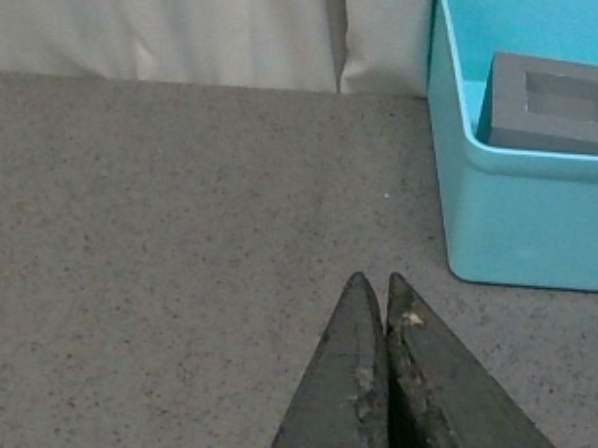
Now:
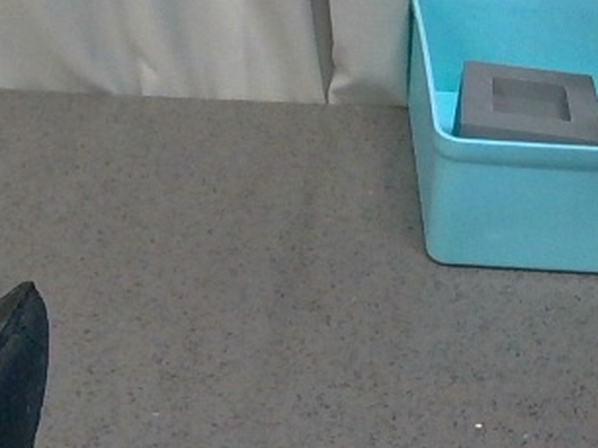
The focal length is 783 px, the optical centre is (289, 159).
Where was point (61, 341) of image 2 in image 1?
[40, 367]
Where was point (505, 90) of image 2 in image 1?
[540, 87]
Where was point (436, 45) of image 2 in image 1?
[460, 32]
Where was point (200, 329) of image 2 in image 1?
[195, 355]
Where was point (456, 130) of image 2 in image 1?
[486, 134]
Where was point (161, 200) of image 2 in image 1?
[155, 201]
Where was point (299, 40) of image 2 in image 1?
[310, 23]
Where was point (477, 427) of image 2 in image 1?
out of view
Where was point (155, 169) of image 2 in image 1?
[149, 165]
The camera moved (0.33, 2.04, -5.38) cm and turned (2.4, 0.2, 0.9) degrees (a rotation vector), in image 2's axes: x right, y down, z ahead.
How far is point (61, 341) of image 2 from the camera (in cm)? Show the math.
In image 1: (40, 367)
Lens distortion: small
Corrected for the turn = (40, 367) rotated by (-2.4, -0.2, -0.9) degrees = (38, 407)
Parallax in y = 407 − 341 = 66 px
Pixels from centre = 407 − 159 = 248 px
Depth = (focal length × move down − pixels from centre × move ahead) / parallax = (783 × 2.04 − 248 × (-5.38)) / 66 = (1597.32 − (-1334.24)) / 66 = 2931.56 / 66 = 44.4 cm
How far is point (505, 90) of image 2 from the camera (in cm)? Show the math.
In image 1: (540, 87)
Lens distortion: small
Corrected for the turn = (540, 87) rotated by (-2.4, -0.2, -0.9) degrees = (535, 116)
Parallax in x = 535 − 505 = 30 px
Pixels from centre = 535 − 289 = 246 px
Depth = (focal length × move right − pixels from centre × move ahead) / parallax = (783 × 0.33 − 246 × (-5.38)) / 30 = (258.39 − (-1323.48)) / 30 = 1581.87 / 30 = 52.7 cm
